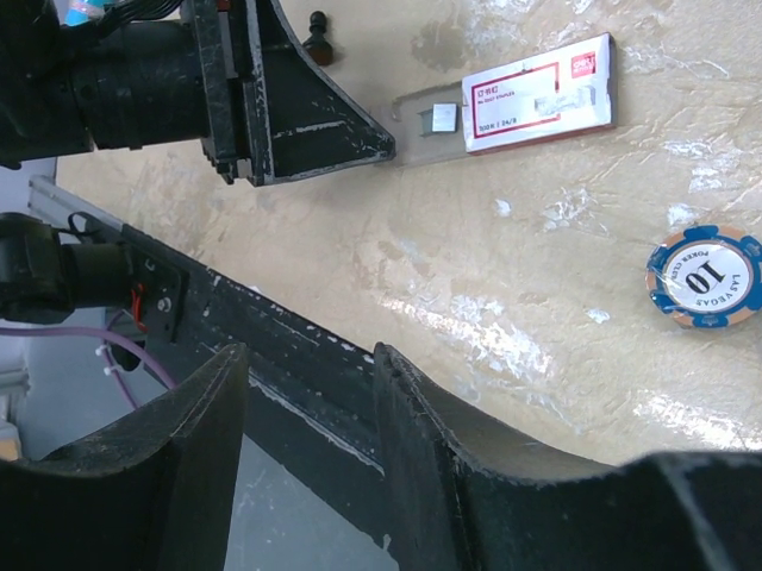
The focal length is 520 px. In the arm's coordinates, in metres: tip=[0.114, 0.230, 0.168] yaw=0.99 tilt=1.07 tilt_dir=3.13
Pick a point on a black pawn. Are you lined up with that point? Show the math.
Black pawn: at (322, 46)
Where the gripper would land, going straight down: (527, 347)
Gap right in the image ≈ -0.116 m
Gap up in the image ≈ 0.184 m
Image right, in the arm's axes = (cos(yaw), sin(yaw)) = (cos(0.99), sin(0.99)) = (0.549, 0.836)
Image up, in the arm's axes = (-sin(yaw), cos(yaw)) = (-0.836, 0.549)
Move = gap right × image right + gap up × image up = -0.116 × (0.549, 0.836) + 0.184 × (-0.836, 0.549) = (-0.218, 0.004) m
Goal = tip + move = (0.114, 0.230) + (-0.218, 0.004) = (-0.104, 0.234) m
Distance to move = √((-0.218)² + 0.004²) = 0.218 m
Lined up (within 0.02 m)? 0.218 ≥ 0.02, so no
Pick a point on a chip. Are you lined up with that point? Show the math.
Chip: at (711, 268)
Where the gripper would land, going straight down: (527, 347)
Gap right in the image ≈ 0.078 m
Gap up in the image ≈ 0.037 m
Image right, in the arm's axes = (cos(yaw), sin(yaw)) = (cos(0.99), sin(0.99)) = (0.549, 0.836)
Image up, in the arm's axes = (-sin(yaw), cos(yaw)) = (-0.836, 0.549)
Move = gap right × image right + gap up × image up = 0.078 × (0.549, 0.836) + 0.037 × (-0.836, 0.549) = (0.012, 0.086) m
Goal = tip + move = (0.114, 0.230) + (0.012, 0.086) = (0.126, 0.316) m
Distance to move = √(0.012² + 0.086²) = 0.087 m
Lined up (within 0.02 m)? 0.087 ≥ 0.02, so no
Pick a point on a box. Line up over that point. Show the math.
Box: at (538, 100)
Where the gripper would land, going straight down: (527, 347)
Gap right in the image ≈ 0.014 m
Gap up in the image ≈ 0.117 m
Image right, in the arm's axes = (cos(yaw), sin(yaw)) = (cos(0.99), sin(0.99)) = (0.549, 0.836)
Image up, in the arm's axes = (-sin(yaw), cos(yaw)) = (-0.836, 0.549)
Move = gap right × image right + gap up × image up = 0.014 × (0.549, 0.836) + 0.117 × (-0.836, 0.549) = (-0.090, 0.076) m
Goal = tip + move = (0.114, 0.230) + (-0.090, 0.076) = (0.024, 0.306) m
Distance to move = √((-0.090)² + 0.076²) = 0.118 m
Already lined up (within 0.02 m)? 0.118 ≥ 0.02, so no
